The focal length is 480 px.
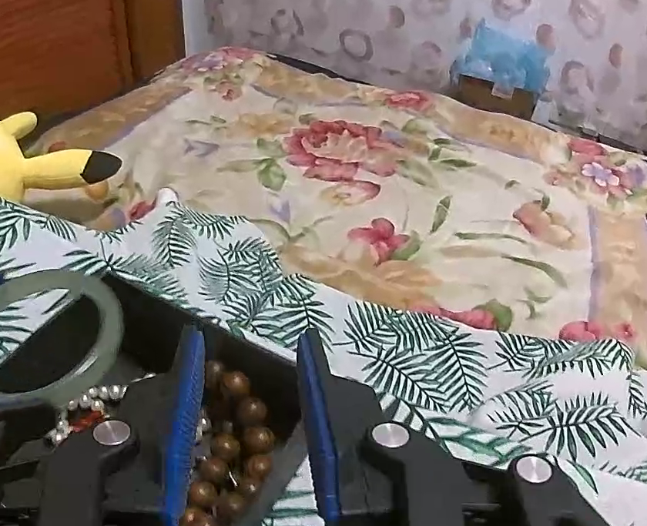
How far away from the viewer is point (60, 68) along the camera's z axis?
0.989 metres

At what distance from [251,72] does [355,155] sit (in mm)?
481

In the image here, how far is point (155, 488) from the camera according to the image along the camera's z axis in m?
0.069

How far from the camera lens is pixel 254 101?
1.177m

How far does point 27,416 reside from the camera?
12.0 cm

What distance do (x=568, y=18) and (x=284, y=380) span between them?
6.119 ft

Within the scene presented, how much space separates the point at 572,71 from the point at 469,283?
4.475 feet

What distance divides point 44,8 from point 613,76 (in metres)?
1.911

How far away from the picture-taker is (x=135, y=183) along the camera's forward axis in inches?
33.16

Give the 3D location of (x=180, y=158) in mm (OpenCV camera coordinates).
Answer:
(-296, -219, 945)

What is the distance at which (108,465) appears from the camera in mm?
68

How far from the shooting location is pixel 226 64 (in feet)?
4.157

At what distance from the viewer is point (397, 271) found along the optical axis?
0.738 m

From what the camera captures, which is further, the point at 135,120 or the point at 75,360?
the point at 135,120

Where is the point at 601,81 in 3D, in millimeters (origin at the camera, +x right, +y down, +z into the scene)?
(1116, -666, 1525)

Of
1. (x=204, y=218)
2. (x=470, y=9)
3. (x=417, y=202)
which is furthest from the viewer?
(x=470, y=9)

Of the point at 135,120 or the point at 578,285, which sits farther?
the point at 135,120

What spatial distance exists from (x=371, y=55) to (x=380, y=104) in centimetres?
82.0

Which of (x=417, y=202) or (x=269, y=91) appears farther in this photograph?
(x=269, y=91)

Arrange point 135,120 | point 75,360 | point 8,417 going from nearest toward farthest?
point 8,417
point 75,360
point 135,120

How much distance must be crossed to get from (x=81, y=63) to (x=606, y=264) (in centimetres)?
130.3

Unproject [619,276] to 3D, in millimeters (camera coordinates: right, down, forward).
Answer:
(556, 36, 762)

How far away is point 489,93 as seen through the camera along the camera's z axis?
61.85 inches
